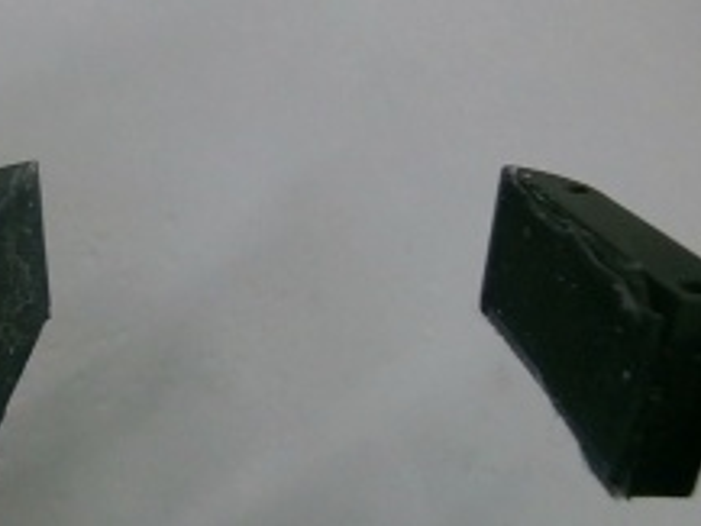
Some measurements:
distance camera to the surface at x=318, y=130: 0.179 m
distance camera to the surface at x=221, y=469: 0.134 m
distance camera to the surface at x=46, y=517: 0.120 m
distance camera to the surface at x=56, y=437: 0.126 m
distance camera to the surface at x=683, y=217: 0.207 m
